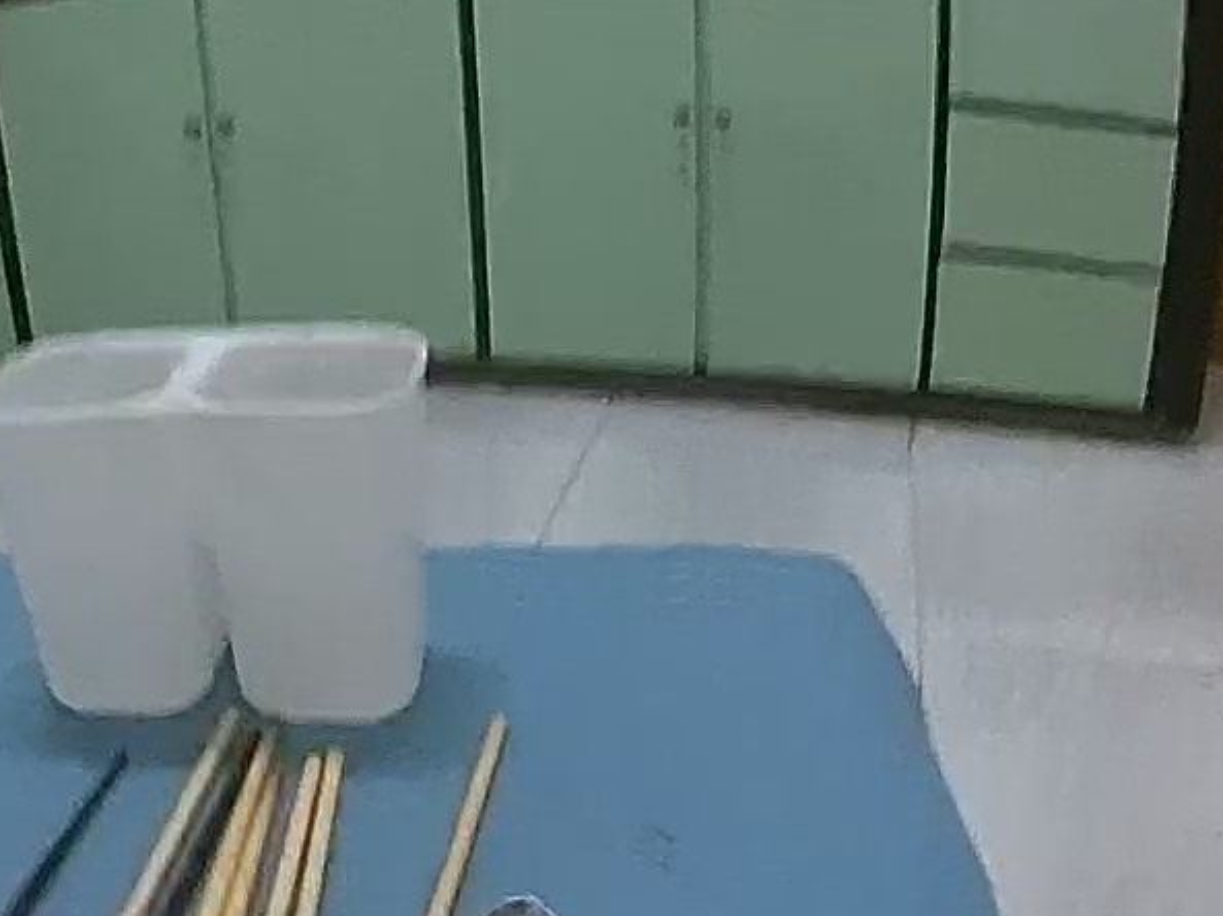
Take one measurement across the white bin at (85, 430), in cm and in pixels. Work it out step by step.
Real size ≈ 13.6 cm
Opposite edges: (82, 337), (106, 711)
Size in pixels = √((106 - 82)² + (711 - 337)²) = 375 px
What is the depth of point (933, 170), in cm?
170.9
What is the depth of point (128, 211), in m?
2.15
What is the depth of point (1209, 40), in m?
1.46
